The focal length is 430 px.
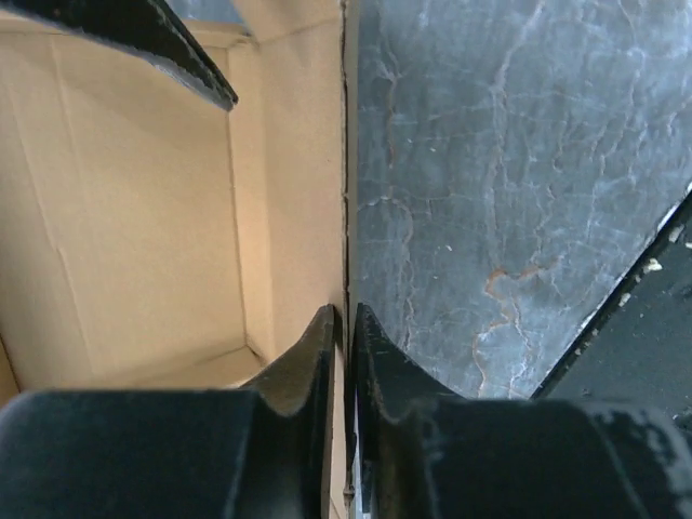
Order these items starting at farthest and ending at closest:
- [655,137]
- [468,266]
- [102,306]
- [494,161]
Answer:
[102,306] → [468,266] → [494,161] → [655,137]

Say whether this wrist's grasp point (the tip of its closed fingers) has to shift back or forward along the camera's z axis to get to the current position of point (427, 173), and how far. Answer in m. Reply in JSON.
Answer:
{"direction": "forward", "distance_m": 0.036}

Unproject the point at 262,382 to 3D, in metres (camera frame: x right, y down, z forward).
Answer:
(-0.018, 0.024, 0.083)

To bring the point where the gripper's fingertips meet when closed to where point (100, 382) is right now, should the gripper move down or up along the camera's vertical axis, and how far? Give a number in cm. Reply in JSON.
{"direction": "down", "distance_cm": 4.4}

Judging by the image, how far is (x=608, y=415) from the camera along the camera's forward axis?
0.03 meters

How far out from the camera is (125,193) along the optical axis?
0.20 m

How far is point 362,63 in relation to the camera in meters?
0.18

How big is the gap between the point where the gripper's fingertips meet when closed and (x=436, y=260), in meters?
0.07

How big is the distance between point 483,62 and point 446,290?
0.10 metres

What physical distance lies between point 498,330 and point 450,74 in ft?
0.36

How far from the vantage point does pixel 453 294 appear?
0.646 feet

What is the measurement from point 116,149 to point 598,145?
0.20 metres

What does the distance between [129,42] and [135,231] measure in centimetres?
15.2

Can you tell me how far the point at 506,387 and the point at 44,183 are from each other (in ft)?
0.73

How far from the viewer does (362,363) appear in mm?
97

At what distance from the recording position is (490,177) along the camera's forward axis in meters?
0.17

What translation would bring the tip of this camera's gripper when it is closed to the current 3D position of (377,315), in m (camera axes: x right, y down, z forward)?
(0.016, 0.010, 0.077)

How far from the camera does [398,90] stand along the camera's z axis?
0.590 ft

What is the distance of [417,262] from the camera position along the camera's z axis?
0.662ft

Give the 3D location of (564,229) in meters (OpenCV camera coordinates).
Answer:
(0.081, -0.012, 0.161)

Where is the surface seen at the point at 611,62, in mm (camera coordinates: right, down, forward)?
(85, -65, 137)

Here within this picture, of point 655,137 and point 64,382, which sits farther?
point 64,382

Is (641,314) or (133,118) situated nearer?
(641,314)

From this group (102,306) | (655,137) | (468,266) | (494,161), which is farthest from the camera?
(102,306)

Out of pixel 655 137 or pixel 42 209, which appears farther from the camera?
pixel 42 209

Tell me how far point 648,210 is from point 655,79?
0.04 meters

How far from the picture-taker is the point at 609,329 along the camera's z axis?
6.42 inches
